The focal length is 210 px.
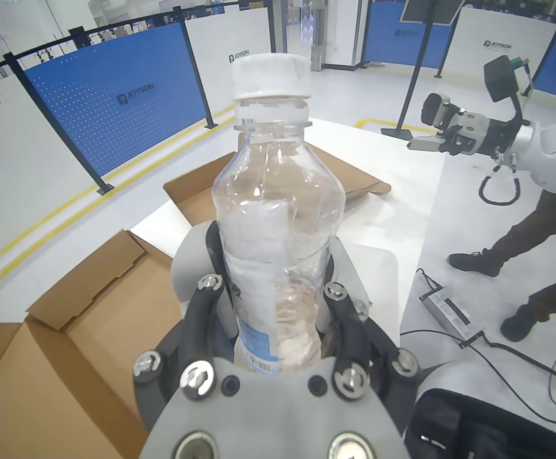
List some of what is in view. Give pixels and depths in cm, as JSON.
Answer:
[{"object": "white cap", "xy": [270, 77], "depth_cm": 7.7}, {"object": "bottle", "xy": [278, 227], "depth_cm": 8.9}]

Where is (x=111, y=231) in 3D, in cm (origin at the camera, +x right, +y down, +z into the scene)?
(-130.1, -6.3, 161.1)

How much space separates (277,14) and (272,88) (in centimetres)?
392.2

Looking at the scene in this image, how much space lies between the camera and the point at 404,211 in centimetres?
49.1

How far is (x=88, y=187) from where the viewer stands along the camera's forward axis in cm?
190.4

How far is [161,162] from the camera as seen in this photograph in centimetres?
218.6

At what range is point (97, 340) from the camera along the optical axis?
1.115 feet

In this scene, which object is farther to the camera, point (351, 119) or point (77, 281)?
point (351, 119)

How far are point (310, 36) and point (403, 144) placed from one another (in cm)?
417.8

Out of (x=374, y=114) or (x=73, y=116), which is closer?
(x=73, y=116)

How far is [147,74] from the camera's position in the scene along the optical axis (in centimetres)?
186.6

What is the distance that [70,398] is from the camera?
0.237 m

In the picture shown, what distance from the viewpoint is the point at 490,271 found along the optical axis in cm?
108.4

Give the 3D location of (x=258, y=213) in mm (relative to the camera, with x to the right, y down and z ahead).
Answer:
(-7, -11, 88)

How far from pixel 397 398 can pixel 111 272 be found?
1.601ft

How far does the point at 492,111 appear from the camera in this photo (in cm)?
242.3

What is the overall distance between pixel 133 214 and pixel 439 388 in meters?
2.150

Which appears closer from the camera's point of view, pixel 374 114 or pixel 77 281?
pixel 77 281
